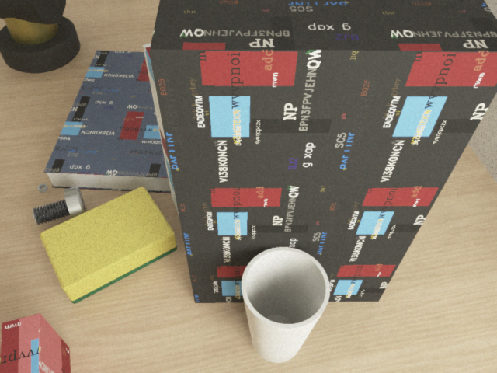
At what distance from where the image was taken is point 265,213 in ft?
1.06

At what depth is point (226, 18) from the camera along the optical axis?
235mm

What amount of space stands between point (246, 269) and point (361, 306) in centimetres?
15.7

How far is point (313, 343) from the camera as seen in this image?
417 millimetres

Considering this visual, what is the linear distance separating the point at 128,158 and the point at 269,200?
262 mm

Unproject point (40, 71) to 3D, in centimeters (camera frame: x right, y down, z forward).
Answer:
(-30.1, -16.7, 65.2)

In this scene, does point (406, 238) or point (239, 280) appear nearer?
point (406, 238)

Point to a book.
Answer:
(111, 130)

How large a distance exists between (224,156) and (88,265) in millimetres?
225

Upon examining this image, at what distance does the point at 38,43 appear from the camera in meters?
0.65

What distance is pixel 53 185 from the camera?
52.7 cm

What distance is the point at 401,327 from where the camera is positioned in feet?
1.40

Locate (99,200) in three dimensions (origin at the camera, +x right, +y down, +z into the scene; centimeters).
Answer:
(-17.1, 1.6, 51.5)

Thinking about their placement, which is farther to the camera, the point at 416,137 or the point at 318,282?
the point at 318,282

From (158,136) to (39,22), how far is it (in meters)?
0.25

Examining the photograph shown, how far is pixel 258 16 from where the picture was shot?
236 mm

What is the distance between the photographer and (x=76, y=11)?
76.5cm

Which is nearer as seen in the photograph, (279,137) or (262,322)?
(279,137)

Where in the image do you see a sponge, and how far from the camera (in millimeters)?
[108, 243], 442 millimeters
